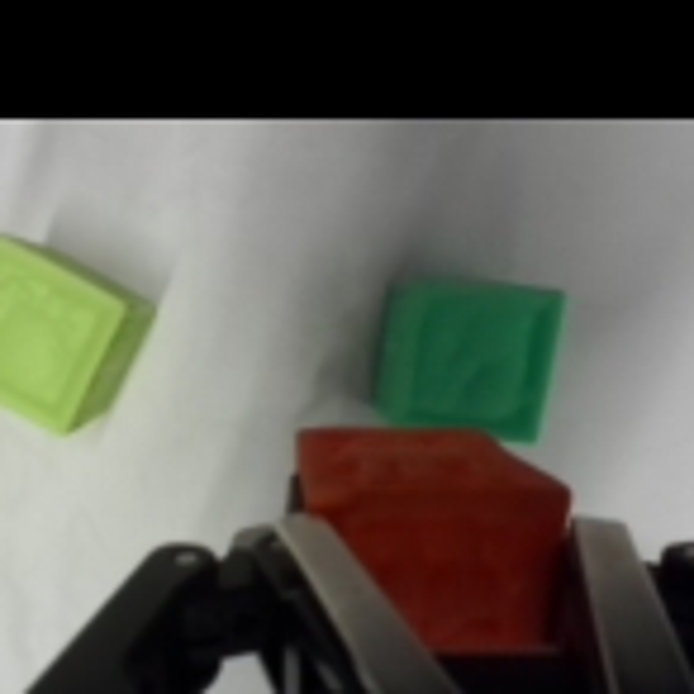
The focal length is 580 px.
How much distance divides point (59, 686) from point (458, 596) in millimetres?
81

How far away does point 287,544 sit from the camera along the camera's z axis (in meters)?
0.10

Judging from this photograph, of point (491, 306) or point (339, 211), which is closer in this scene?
point (491, 306)

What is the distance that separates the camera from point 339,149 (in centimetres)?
25.7

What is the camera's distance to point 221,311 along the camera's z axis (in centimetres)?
25.3

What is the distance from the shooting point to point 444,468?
133 millimetres

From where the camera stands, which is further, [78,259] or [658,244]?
[658,244]

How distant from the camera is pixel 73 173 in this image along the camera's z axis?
9.62 inches

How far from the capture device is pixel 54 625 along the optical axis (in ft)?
0.82

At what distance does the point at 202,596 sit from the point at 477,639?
0.06 meters

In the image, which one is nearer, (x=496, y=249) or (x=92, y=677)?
(x=92, y=677)

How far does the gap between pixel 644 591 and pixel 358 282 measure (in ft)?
0.60

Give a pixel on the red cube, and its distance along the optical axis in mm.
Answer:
(434, 534), 118 mm

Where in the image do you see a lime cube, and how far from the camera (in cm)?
[35,330], 19.8 cm

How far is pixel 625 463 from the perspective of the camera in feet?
0.91

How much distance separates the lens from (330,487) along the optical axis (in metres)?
0.12

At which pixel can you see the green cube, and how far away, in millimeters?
(468, 354), 209 millimeters

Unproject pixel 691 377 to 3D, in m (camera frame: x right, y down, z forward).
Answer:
(0.153, 0.015, 0.278)

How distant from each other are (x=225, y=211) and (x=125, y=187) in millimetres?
43

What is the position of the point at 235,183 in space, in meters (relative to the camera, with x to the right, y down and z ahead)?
(-0.048, -0.069, 0.252)
